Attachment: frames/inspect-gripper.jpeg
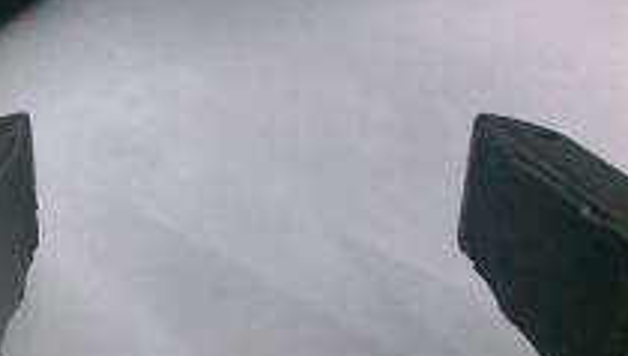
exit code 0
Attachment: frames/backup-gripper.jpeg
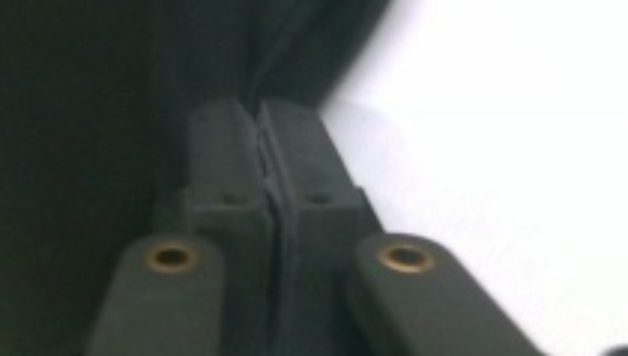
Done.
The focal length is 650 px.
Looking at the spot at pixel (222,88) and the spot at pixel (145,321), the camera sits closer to the spot at pixel (145,321).
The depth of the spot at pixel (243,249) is 8.0 cm.
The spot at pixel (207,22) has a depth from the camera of 14.1 cm.
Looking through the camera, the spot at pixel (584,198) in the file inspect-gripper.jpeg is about 7.9 cm away.
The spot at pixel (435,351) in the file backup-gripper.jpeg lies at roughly 6.3 cm from the camera.
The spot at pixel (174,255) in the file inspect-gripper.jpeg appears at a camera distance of 12.8 cm.
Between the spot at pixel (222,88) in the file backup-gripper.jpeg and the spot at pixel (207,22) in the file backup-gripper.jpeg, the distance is 1.6 cm.
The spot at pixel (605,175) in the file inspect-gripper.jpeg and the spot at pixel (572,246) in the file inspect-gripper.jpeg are 1.1 cm apart.
